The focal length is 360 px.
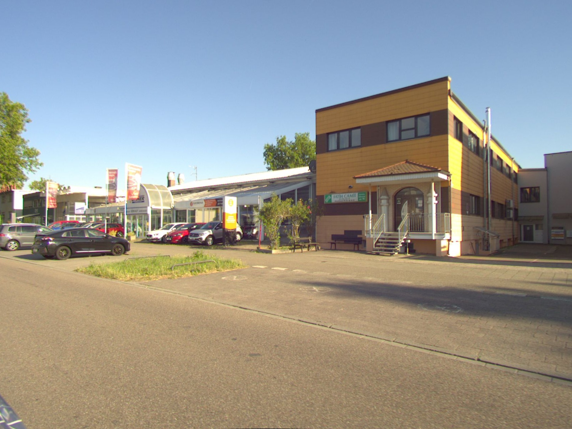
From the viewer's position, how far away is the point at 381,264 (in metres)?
12.3

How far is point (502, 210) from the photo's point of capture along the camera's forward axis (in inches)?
1282

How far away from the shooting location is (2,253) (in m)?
17.5

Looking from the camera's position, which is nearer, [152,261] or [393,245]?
[152,261]

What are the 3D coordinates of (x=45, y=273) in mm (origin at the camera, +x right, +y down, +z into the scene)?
(-7128, 1698, 10253)

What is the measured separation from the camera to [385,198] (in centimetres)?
2052

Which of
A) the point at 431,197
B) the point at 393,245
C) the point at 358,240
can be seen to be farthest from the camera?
the point at 358,240

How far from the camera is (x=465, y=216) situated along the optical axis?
69.4 feet

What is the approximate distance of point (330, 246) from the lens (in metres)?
22.1

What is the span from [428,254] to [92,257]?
49.7 ft

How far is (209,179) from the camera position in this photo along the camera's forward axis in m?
44.8

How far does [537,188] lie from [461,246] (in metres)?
26.2

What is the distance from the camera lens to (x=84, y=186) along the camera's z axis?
1753 inches

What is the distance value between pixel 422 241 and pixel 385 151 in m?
5.33

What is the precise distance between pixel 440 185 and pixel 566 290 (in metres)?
11.5

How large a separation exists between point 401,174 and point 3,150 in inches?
1657

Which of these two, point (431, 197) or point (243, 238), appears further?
point (243, 238)

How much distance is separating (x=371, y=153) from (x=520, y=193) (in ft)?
93.6

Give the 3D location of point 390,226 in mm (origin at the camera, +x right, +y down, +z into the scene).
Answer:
(5909, 685, 20504)

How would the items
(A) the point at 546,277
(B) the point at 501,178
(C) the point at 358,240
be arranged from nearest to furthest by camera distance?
(A) the point at 546,277
(C) the point at 358,240
(B) the point at 501,178

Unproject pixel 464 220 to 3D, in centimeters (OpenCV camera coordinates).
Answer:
(1027, 30, 2105)

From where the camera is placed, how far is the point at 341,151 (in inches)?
886

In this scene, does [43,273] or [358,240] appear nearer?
[43,273]
